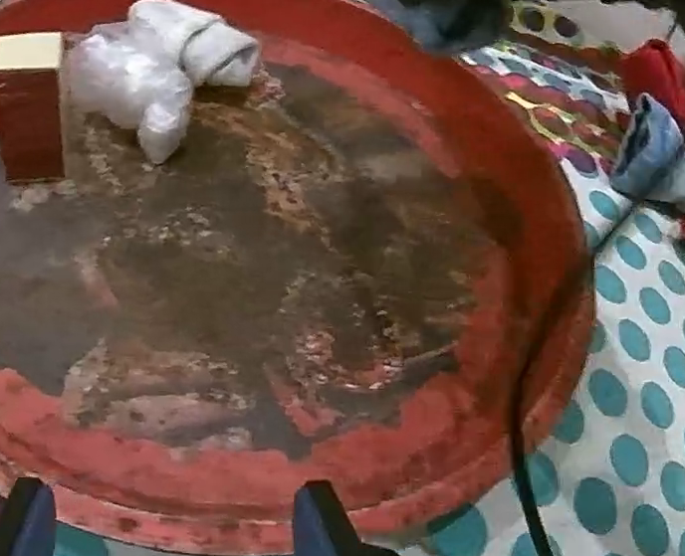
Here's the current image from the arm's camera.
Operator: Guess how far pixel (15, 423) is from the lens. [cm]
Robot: around 17.7 cm
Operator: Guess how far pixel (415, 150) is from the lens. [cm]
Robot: around 32.5 cm
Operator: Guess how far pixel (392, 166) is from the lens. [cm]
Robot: around 31.1 cm
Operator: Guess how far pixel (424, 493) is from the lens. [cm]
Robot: around 16.5 cm
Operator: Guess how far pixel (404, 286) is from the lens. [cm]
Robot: around 26.3 cm
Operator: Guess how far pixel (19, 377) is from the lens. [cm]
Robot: around 18.7 cm
